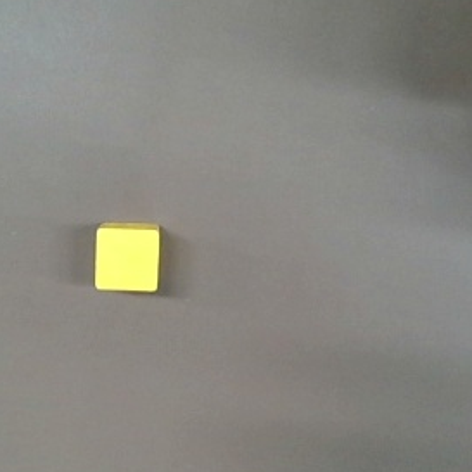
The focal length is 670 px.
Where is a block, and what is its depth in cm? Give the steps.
Position in the image: (127, 258)
Endpoints: (128, 223), (128, 293)
Size in the image = 293 - 223 = 70 px
Real size ~ 5.5 cm
Distance from the camera = focal length * real size / size in the image = 670 * 5.5 / 70 = 52.6 cm
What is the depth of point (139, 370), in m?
0.60
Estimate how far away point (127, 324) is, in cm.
59.3
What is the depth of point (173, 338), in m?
0.59
